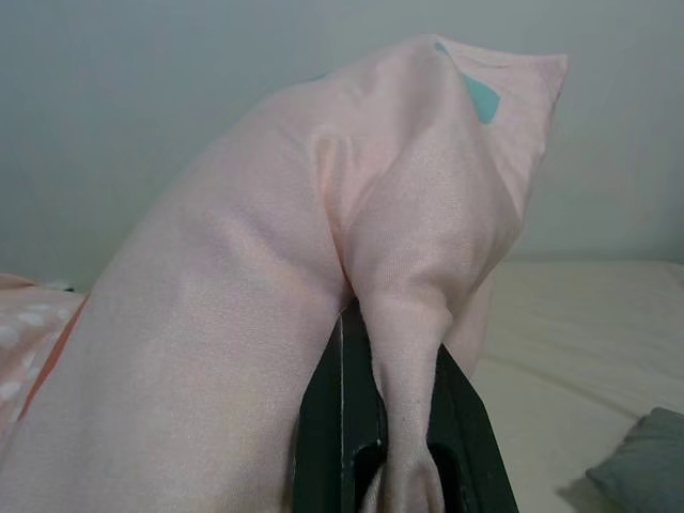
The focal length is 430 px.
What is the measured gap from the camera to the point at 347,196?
117mm

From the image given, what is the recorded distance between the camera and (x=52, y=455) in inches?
3.34

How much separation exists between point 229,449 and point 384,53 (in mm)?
138

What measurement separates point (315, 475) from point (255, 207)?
0.067 meters

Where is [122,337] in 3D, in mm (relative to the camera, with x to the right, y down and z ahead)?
(-47, 18, 91)

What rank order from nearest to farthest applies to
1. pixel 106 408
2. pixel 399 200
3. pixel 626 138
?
pixel 106 408 → pixel 399 200 → pixel 626 138

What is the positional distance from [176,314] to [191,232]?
24 millimetres

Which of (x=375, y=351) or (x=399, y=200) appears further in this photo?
(x=399, y=200)

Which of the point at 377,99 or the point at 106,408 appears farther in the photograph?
the point at 377,99

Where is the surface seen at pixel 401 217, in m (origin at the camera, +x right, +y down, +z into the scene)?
(0.013, -0.008, 0.102)

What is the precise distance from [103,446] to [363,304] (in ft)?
0.182

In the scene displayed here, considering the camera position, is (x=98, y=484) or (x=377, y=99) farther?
(x=377, y=99)

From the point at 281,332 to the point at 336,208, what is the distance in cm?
3.7

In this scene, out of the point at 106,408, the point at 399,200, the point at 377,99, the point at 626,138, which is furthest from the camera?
the point at 626,138

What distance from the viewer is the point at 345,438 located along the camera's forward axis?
65mm

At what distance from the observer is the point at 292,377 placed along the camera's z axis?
0.089m

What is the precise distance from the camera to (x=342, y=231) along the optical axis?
113mm

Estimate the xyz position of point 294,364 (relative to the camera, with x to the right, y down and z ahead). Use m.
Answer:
(-0.010, 0.023, 0.091)

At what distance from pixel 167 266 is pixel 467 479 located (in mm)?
76

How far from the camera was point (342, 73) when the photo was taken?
15.7 cm

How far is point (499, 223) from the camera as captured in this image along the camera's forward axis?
0.118 metres

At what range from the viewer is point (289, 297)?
100 millimetres

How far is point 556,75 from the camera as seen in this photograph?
0.188m
